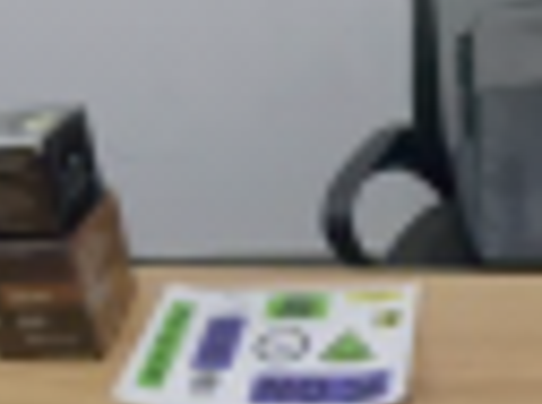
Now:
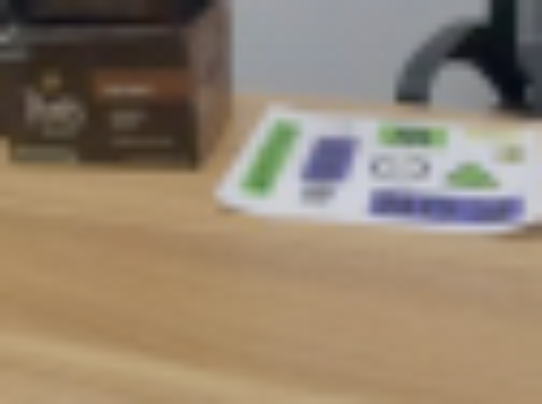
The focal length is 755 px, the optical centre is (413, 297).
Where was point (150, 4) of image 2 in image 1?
[35, 221]
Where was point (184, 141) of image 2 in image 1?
[86, 339]
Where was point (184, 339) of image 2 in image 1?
out of view
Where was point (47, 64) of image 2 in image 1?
out of view
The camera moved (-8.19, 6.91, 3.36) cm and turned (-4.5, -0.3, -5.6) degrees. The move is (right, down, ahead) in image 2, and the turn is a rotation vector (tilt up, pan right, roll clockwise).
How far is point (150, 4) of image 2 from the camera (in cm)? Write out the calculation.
Match in image 1: (35, 221)
Lens distortion: too large to triangulate
Depth by eye: about 41.7 cm
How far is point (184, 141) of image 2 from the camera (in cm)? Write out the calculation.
Match in image 1: (86, 339)
Lens distortion: too large to triangulate
Depth by eye: about 47.2 cm
